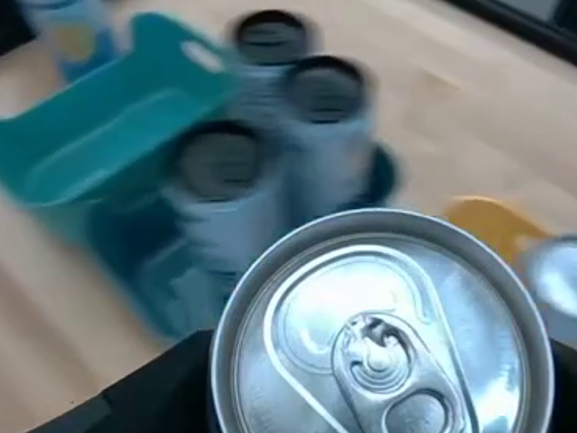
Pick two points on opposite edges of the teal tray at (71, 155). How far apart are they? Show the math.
Physical size ≈ 21.5 cm
Edges: (5, 188), (205, 38)
Size in pixels = √((205 − 5)² + (188 − 38)²) = 250 px
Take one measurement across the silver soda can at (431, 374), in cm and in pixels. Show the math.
Physical size ≈ 5.6 cm
Edges: (211, 374), (552, 374)
Size in pixels = 552 − 211 = 341 px
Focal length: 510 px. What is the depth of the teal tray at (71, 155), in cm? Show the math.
Distance from the camera = focal length × physical size ÷ size in pixels = 510 × 21.5 ÷ 250 = 43.9 cm
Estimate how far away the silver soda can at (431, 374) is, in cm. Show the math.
Distance from the camera = focal length × physical size ÷ size in pixels = 510 × 5.6 ÷ 341 = 8.4 cm
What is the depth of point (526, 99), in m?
0.522
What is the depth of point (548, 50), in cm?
56.1
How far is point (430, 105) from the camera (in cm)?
51.5
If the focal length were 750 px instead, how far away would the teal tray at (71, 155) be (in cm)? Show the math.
Distance from the camera = focal length × physical size ÷ size in pixels = 750 × 21.5 ÷ 250 = 64.5 cm
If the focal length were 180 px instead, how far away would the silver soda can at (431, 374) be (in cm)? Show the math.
Distance from the camera = focal length × physical size ÷ size in pixels = 180 × 5.6 ÷ 341 = 3.0 cm
